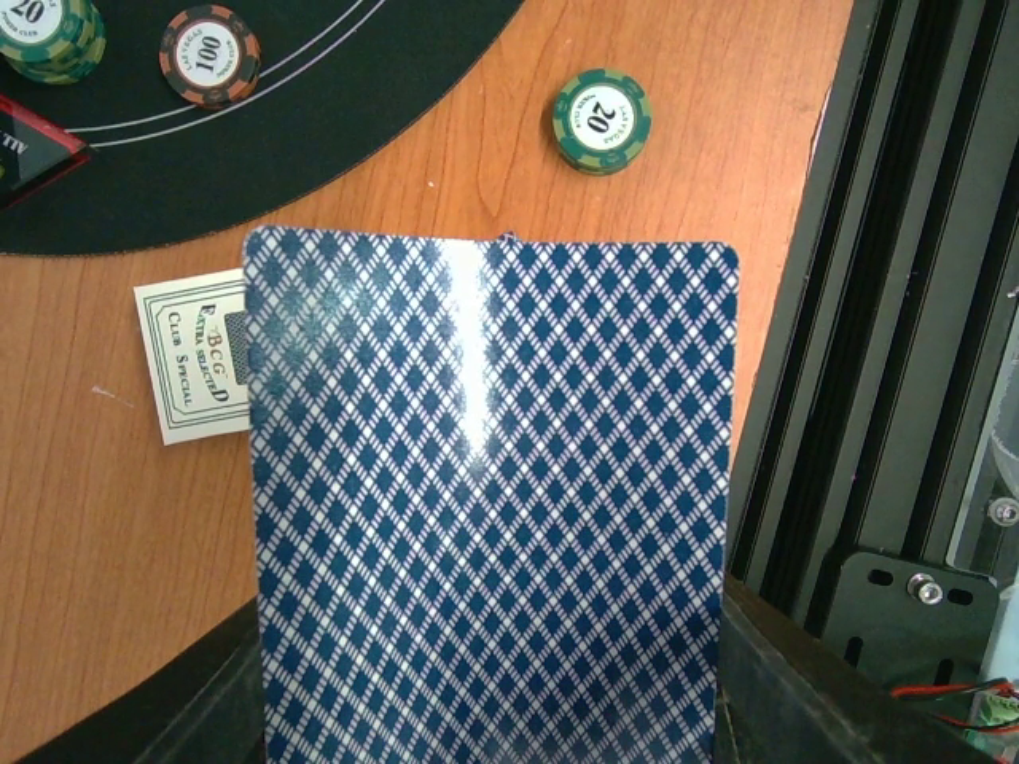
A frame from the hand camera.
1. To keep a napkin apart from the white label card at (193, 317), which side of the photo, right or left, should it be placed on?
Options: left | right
right
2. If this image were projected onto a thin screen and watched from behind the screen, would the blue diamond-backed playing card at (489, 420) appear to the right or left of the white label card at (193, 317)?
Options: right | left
left
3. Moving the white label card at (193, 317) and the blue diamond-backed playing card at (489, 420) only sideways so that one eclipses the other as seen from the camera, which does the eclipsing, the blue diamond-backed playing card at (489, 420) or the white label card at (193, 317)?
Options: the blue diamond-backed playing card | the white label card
the blue diamond-backed playing card
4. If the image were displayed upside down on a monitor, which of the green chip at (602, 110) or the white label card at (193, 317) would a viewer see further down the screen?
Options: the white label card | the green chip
the green chip
